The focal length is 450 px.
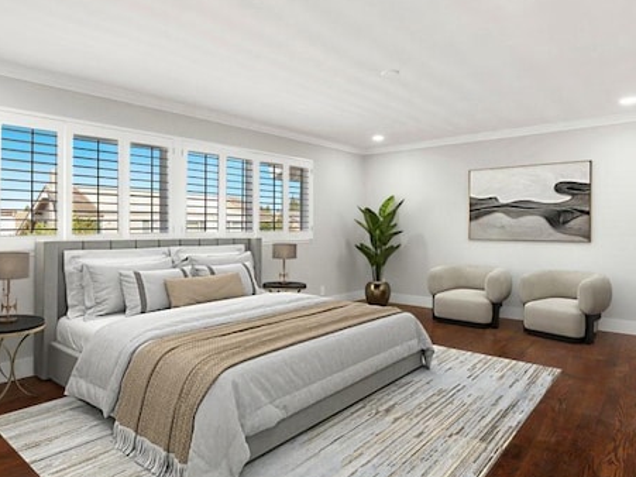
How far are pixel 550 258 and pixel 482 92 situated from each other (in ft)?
8.78

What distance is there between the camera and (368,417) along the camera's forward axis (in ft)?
10.1

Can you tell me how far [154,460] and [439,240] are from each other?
17.7 feet

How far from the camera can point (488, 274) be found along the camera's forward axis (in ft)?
20.0

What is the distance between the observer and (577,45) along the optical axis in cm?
330

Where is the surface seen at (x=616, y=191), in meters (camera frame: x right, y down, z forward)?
(3.59, -0.57, 5.52)

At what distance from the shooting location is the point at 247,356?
8.55ft

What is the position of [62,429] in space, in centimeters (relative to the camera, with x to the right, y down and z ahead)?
(-162, 121, 286)

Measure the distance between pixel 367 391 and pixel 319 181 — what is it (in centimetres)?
397

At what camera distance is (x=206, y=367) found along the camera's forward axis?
2.44 metres

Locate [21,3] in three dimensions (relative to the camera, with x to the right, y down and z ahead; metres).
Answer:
(-1.75, -1.39, 2.63)

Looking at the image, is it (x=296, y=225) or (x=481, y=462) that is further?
(x=296, y=225)

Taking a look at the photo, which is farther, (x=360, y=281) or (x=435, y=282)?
(x=360, y=281)

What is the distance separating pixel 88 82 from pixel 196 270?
6.49ft

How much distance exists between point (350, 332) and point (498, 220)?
3.90m

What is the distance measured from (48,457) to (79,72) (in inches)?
119

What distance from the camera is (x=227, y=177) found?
544 centimetres

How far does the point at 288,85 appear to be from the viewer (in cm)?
420

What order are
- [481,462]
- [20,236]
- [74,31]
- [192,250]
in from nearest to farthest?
[481,462], [74,31], [20,236], [192,250]

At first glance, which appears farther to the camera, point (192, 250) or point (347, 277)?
point (347, 277)

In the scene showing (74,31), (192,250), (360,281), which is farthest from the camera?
(360,281)

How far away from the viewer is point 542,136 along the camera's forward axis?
600cm

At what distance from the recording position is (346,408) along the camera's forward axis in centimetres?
319
